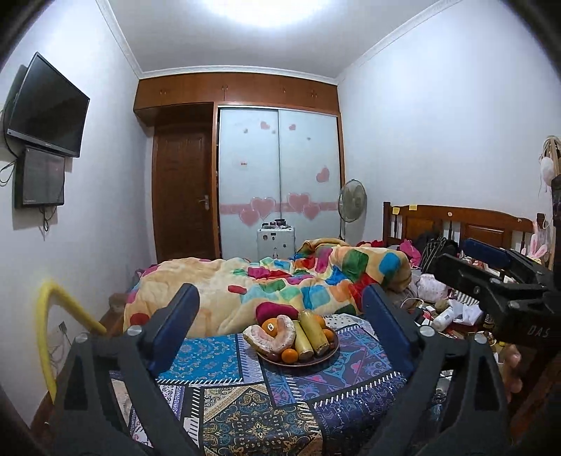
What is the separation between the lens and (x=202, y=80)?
77.98 inches

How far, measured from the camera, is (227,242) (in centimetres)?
230.6

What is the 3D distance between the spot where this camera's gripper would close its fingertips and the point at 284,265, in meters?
1.226

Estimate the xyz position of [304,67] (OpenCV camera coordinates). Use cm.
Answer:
(28.5, -194.1, 210.4)

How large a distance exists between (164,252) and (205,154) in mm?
1460

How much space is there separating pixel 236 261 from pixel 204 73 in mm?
2230

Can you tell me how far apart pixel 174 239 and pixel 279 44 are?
8.986ft

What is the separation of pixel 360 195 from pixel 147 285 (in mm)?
1964

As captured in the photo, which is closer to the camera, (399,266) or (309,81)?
(399,266)

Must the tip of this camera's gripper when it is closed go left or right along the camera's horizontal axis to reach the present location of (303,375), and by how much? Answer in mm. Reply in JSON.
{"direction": "right", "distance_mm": 44}

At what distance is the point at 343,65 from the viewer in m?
1.981

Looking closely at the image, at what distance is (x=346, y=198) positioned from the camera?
201.8 centimetres

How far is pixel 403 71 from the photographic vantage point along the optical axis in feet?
4.258

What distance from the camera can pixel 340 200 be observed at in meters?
2.001

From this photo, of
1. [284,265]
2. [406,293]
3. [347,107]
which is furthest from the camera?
[347,107]

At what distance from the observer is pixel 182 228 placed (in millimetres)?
2710

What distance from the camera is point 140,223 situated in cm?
234.5

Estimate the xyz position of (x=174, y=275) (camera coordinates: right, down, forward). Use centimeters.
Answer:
(-47.9, 21.9, 86.2)

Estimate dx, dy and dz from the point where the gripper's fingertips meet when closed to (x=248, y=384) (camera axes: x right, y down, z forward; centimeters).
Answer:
(-6.2, 26.9, 19.7)

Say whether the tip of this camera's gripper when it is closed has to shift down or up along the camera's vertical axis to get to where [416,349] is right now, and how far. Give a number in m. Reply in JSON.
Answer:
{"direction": "down", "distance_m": 0.018}

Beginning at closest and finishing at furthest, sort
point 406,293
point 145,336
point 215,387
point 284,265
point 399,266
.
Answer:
point 145,336 < point 215,387 < point 399,266 < point 406,293 < point 284,265

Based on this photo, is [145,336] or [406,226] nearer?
[145,336]

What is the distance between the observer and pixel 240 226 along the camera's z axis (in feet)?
7.649

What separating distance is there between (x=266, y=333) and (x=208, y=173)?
263.6cm

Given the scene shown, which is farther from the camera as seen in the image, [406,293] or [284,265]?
[284,265]

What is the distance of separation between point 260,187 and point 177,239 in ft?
4.527

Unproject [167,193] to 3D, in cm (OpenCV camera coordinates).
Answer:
(-154.8, -43.7, 261.4)
